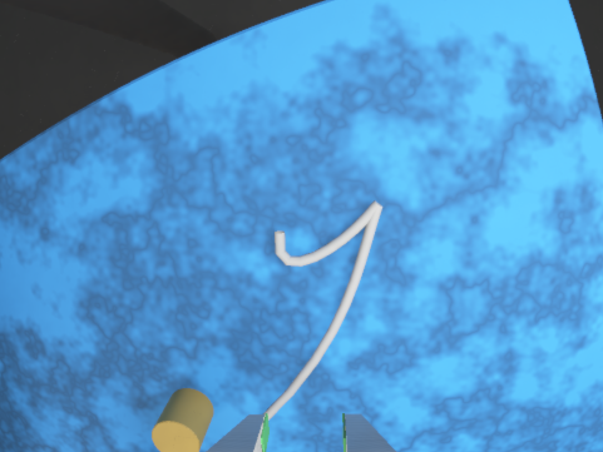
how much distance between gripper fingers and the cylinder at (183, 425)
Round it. That's about 12 centimetres.
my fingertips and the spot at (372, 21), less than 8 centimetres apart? No.
